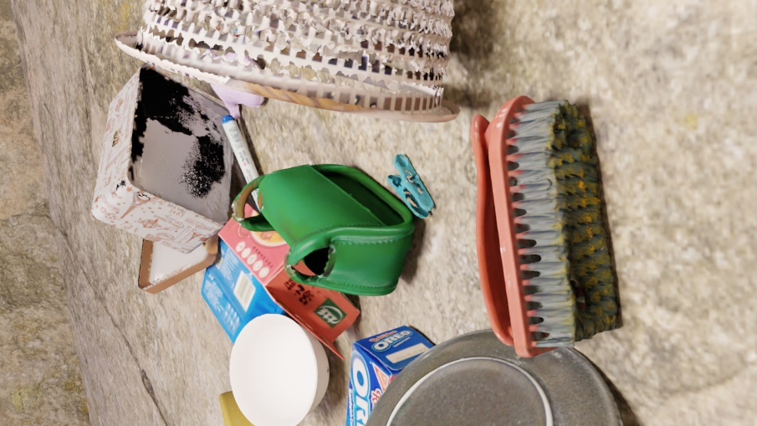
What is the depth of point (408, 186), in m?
0.584
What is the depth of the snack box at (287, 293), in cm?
70.8
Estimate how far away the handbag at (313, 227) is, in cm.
62.0
